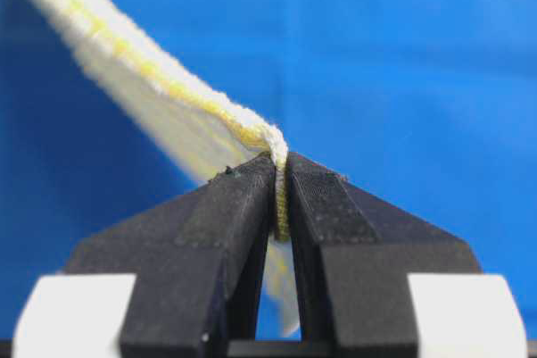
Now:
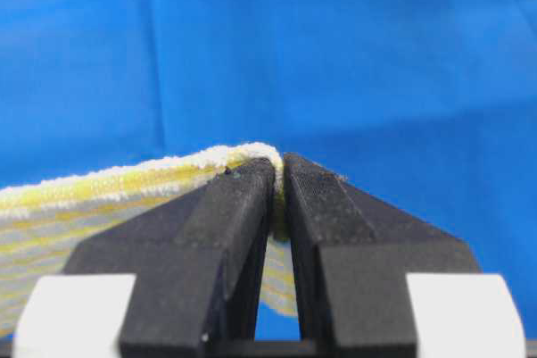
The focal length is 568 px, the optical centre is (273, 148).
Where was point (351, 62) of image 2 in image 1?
out of view
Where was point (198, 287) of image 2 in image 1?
on the gripper
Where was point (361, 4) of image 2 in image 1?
out of view
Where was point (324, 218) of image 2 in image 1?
on the gripper
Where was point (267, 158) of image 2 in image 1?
moved
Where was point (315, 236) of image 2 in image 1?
on the gripper
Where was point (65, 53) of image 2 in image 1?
out of view
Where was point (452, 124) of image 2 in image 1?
out of view
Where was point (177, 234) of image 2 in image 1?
on the gripper
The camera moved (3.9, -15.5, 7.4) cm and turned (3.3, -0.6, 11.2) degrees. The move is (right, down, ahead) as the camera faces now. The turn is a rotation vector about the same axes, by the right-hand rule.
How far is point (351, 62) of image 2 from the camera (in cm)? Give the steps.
Same point in image 1: out of view, so can't triangulate
Estimated depth ≈ 38.8 cm
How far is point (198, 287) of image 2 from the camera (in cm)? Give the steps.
Same point in image 1: it moves with the camera, so can't triangulate
Estimated depth ≈ 8.2 cm
